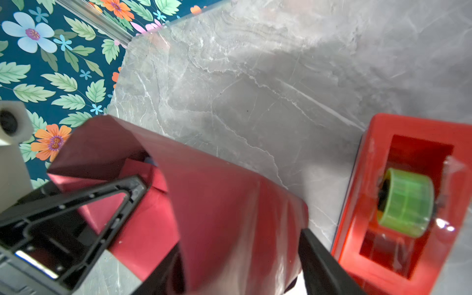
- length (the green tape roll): 3.7 cm
